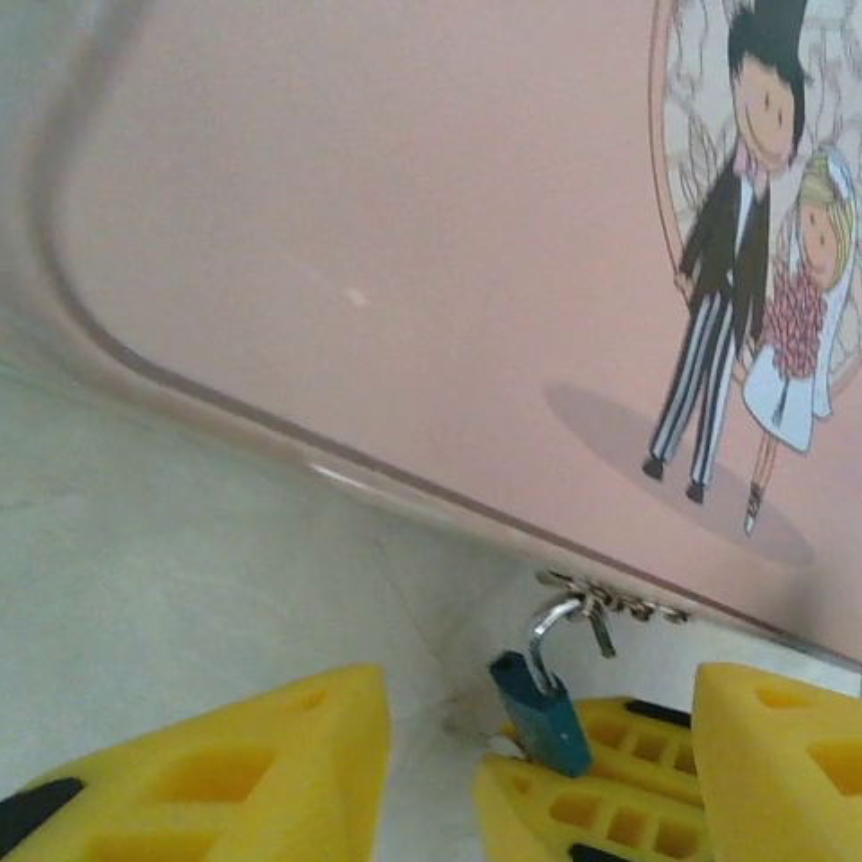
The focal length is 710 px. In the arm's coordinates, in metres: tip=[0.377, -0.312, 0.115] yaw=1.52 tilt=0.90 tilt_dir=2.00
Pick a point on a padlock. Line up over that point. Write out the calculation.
Padlock: at (545, 710)
Where the gripper would land: (224, 573)
Error right in the image ≈ 0.049 m
Error up in the image ≈ -0.033 m
Image right, in the arm's axes = (cos(yaw), sin(yaw)) = (cos(1.52), sin(1.52)) = (0.051, 0.999)
Image up, in the arm's axes = (-sin(yaw), cos(yaw)) = (-0.999, 0.051)
Move = error right × image right + error up × image up = 0.049 × (0.051, 0.999) + (-0.033) × (-0.999, 0.051) = (0.035, 0.047) m
New position = tip + move = (0.377, -0.312) + (0.035, 0.047) = (0.412, -0.265) m
Distance to move = √(0.035² + 0.047²) = 0.059 m
Lined up already (within 0.02 m)? 0.059 ≥ 0.02, so no
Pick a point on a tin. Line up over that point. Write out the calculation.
Tin: at (419, 270)
Where the gripper would land: (224, 573)
Error right in the image ≈ -0.014 m (as if seen from straight overhead; perspective puts the point's pixel right of the landing spot)
Error up in the image ≈ 0.055 m
Image right, in the arm's axes = (cos(yaw), sin(yaw)) = (cos(1.52), sin(1.52)) = (0.051, 0.999)
Image up, in the arm's axes = (-sin(yaw), cos(yaw)) = (-0.999, 0.051)
Move = error right × image right + error up × image up = -0.014 × (0.051, 0.999) + 0.055 × (-0.999, 0.051) = (-0.056, -0.011) m
New position = tip + move = (0.377, -0.312) + (-0.056, -0.011) = (0.321, -0.323) m
Distance to move = √((-0.056)² + (-0.011)²) = 0.057 m
Lined up already (within 0.02 m)? 0.057 ≥ 0.02, so no
